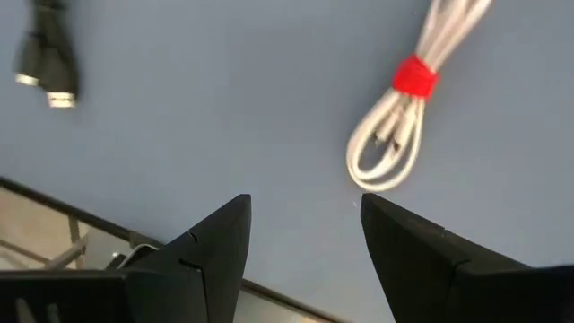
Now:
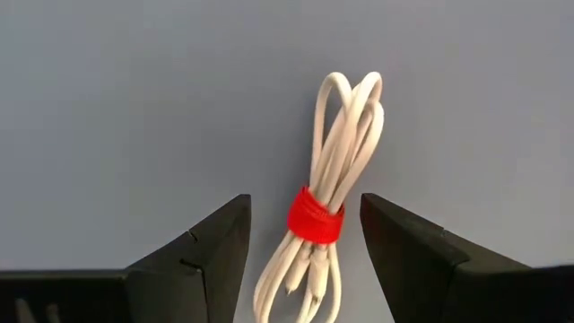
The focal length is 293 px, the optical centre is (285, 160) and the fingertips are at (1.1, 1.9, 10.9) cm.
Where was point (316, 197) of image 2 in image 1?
[422, 57]
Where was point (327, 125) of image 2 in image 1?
[444, 2]
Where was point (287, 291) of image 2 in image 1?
[375, 140]
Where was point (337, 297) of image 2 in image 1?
[414, 153]
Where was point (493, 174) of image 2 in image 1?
out of view
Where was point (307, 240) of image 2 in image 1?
[404, 93]
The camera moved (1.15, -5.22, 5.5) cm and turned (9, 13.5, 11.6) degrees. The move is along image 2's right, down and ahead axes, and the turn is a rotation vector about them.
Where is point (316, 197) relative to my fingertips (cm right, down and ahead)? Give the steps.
In image 1: (422, 57)
Lens distortion: small
Corrected for the turn = (422, 57) rotated by (-9, -13.5, -11.6) degrees = (325, 96)
Disparity in y = 96 − 197 = -101 px
Pixels from centre = 96 − 160 = -64 px
Depth = (focal length × move down − pixels from centre × move ahead) ÷ disparity = (293 × (-5.22) − (-64) × 5.5) ÷ (-101) = (-1529.46 − (-352)) ÷ (-101) = -1177.46 ÷ (-101) = 11.7 cm
Right of the camera = (x − centre x) × depth ÷ focal length = (316 − 285) × 11.7 ÷ 293 = 1.2 cm
Down from the camera = (y − centre y) × depth ÷ focal length = (197 − 160) × 11.7 ÷ 293 = 1.5 cm
Offset = (right, down, depth) − fingertips = (1.2, 1.5, 11.7) − (1.1, 1.9, 10.9) = (0.1, -0.4, 0.8) cm
Between the fingers? maybe
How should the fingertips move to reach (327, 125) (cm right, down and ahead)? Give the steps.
In image 1: (444, 2)
Lens distortion: small
Corrected for the turn = (444, 2) rotated by (-9, -13.5, -11.6) degrees = (331, 49)
Disparity in y = 49 − 125 = -76 px
Pixels from centre = 49 − 160 = -111 px
Depth = (focal length × move down − pixels from centre × move ahead) ÷ disparity = (293 × (-5.22) − (-111) × 5.5) ÷ (-76) = (-1529.46 − (-610.5)) ÷ (-76) = -918.96 ÷ (-76) = 12.1 cm
Right of the camera = (x − centre x) × depth ÷ focal length = (327 − 285) × 12.1 ÷ 293 = 1.7 cm
Down from the camera = (y − centre y) × depth ÷ focal length = (125 − 160) × 12.1 ÷ 293 = -1.4 cm
Offset = (right, down, depth) − fingertips = (1.7, -1.4, 12.1) − (1.1, 1.9, 10.9) = (0.6, -3.3, 1.2) cm
Between the fingers? no
